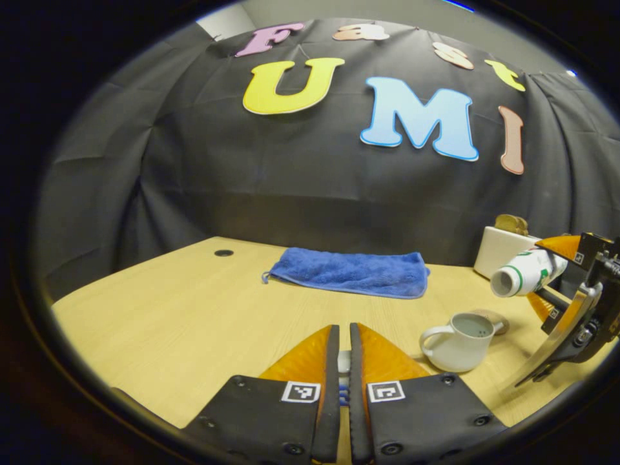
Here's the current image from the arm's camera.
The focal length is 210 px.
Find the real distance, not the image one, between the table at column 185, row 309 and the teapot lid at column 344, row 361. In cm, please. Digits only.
30.6
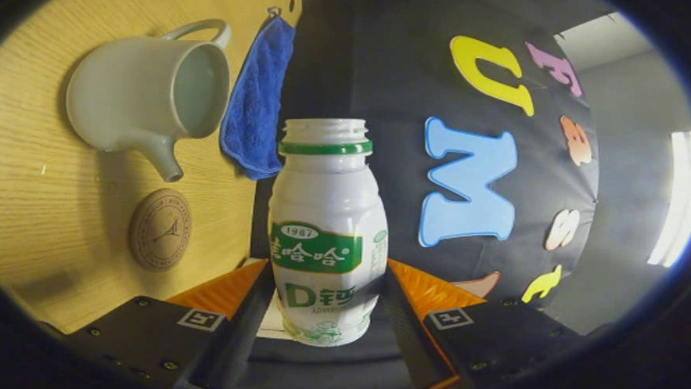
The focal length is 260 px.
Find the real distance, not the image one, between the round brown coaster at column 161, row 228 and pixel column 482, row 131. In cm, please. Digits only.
71.3
